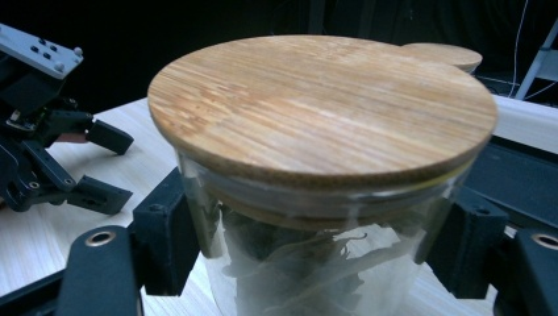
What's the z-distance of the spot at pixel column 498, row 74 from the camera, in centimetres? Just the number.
189.8
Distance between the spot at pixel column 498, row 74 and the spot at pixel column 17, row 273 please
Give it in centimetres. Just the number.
245.4
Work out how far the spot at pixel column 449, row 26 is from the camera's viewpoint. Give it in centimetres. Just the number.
189.6
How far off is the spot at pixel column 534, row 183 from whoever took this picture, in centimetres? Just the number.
24.5
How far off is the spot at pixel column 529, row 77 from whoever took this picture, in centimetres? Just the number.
154.3
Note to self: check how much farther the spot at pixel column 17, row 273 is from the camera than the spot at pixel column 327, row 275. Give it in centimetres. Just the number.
13.8
